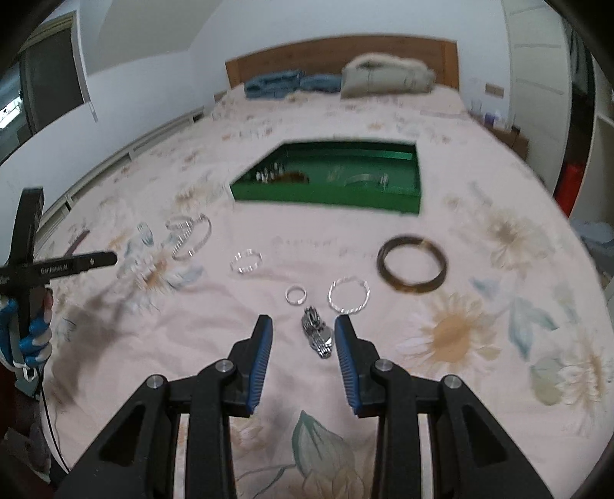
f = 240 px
Input: Which is the closer of the two, the spot at [206, 71] or the spot at [139, 97]? Tell me briefly.
Output: The spot at [139, 97], it seems.
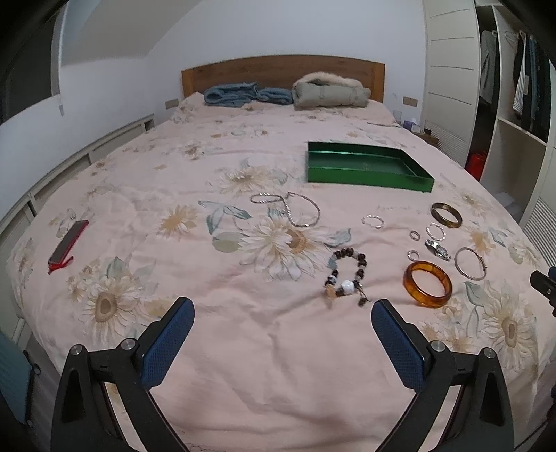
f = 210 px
Input: Which is the closer of the two, the spot at [403, 247] or the spot at [180, 79]? Tell me briefly.
Output: The spot at [403, 247], it seems.
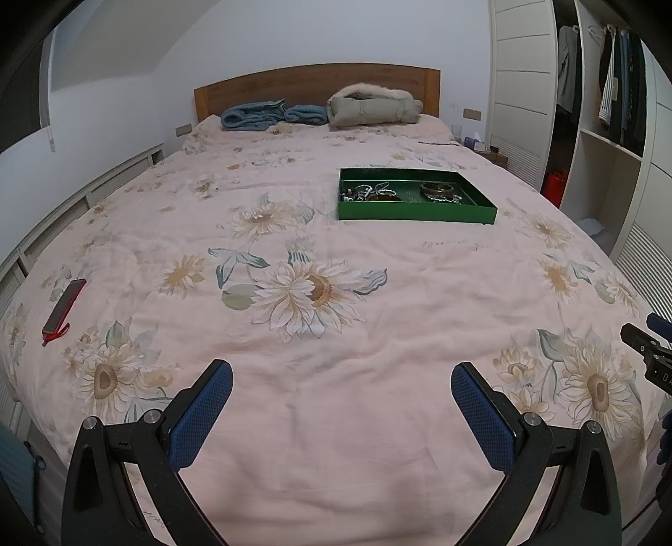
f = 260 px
Input: Which is the closer of the two, the spot at [481, 353] or the spot at [367, 114]? Tell me briefly.
Output: The spot at [481, 353], it seems.
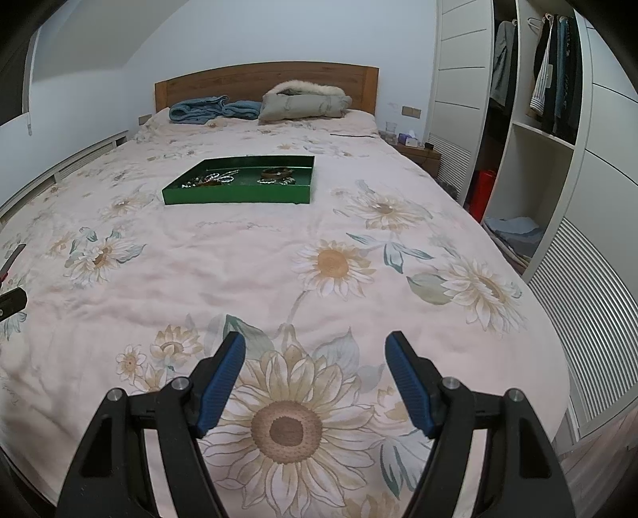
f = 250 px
Input: Which is the closer of the two, the spot at [226, 375] or the spot at [246, 82]? Tell me briefly.
Output: The spot at [226, 375], it seems.
